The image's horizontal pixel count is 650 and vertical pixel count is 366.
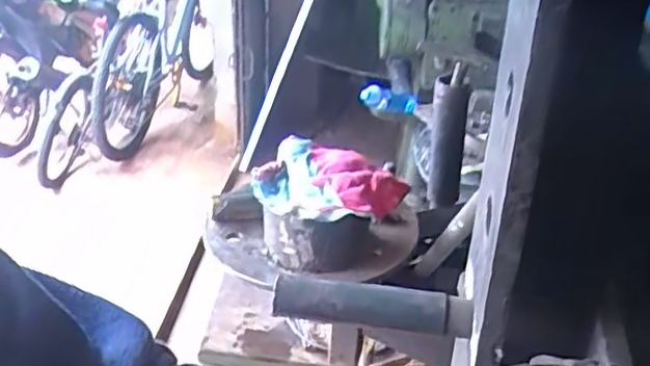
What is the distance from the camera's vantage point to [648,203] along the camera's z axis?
61.6 centimetres

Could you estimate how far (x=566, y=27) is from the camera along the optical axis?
0.426m

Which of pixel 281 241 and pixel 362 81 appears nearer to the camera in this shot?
pixel 281 241

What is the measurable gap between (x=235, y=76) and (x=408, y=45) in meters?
1.006

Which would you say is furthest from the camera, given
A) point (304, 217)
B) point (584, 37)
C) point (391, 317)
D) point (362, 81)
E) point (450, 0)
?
point (362, 81)

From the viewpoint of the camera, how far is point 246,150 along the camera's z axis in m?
2.737

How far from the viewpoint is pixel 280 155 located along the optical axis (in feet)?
2.500

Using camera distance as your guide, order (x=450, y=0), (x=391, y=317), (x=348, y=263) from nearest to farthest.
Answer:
(x=391, y=317) → (x=348, y=263) → (x=450, y=0)

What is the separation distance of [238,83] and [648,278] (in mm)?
2408

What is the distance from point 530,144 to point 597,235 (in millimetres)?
289

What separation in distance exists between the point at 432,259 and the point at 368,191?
11.4 centimetres

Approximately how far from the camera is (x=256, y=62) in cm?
281.2

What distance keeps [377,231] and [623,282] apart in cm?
25.5

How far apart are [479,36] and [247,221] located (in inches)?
82.57

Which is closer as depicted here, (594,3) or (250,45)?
(594,3)

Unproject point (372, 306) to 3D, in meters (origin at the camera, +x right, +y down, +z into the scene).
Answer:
(0.037, 0.097, 0.538)

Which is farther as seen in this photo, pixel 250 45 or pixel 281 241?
pixel 250 45

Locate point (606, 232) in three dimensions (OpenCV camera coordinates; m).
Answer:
(0.270, 0.047, 0.651)

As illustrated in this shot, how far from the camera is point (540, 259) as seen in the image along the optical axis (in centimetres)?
68.6

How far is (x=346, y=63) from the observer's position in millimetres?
2686

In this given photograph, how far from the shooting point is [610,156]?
578mm

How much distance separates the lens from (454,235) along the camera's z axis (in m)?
0.659

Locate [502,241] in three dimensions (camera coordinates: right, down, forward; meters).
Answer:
(0.115, 0.038, 0.441)
